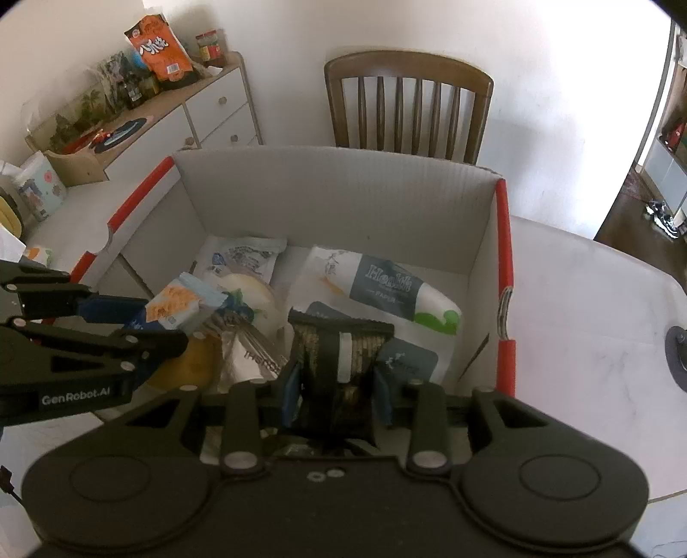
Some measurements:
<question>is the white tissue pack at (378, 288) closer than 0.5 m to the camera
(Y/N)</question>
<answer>Y</answer>
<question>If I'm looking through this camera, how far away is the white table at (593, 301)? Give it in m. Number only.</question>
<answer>0.240</answer>
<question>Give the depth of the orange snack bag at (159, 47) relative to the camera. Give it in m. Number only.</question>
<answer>0.567</answer>
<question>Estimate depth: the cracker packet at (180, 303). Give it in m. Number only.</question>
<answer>0.190</answer>
